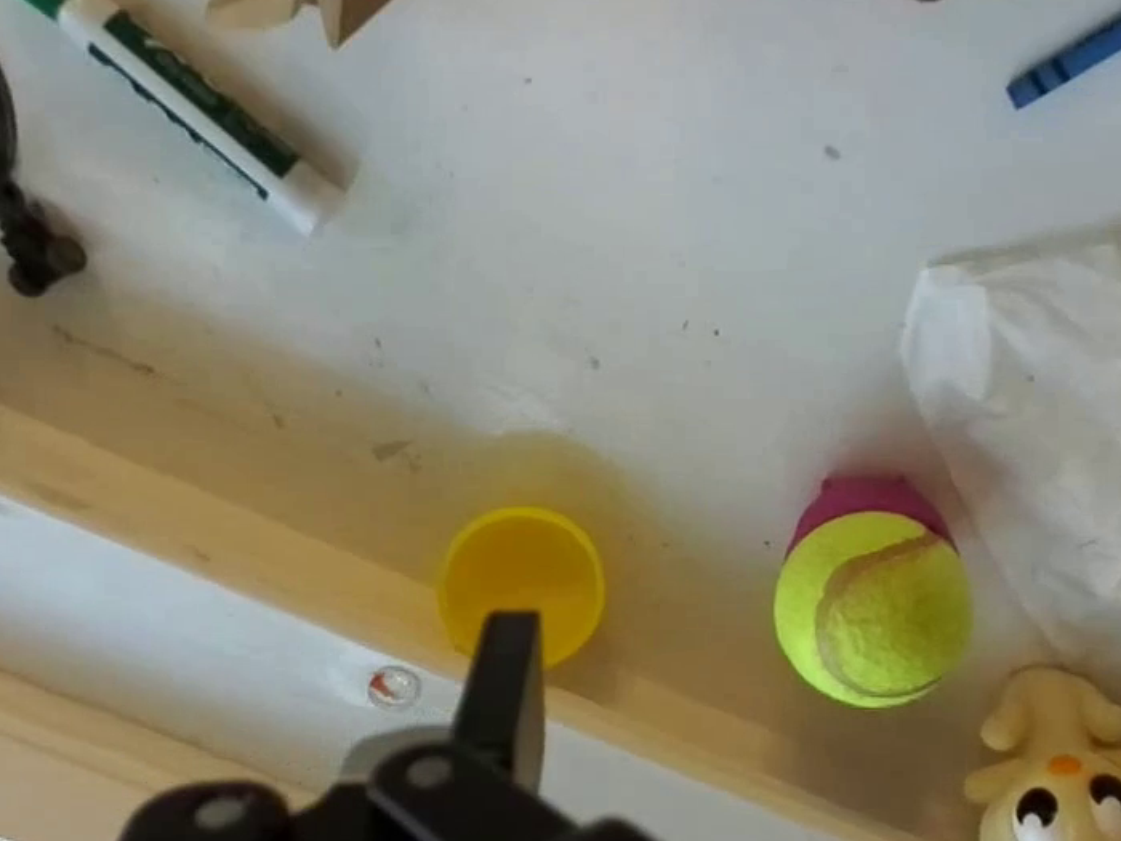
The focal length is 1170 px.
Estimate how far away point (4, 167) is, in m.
0.387
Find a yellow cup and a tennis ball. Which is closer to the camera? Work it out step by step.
Yellow cup: at (524, 555), depth ≈ 42.8 cm
Tennis ball: at (871, 582), depth ≈ 35.5 cm
Comparison: 35.5 < 42.8
Answer: tennis ball
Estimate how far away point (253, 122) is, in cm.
36.2
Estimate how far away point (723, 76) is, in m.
0.346
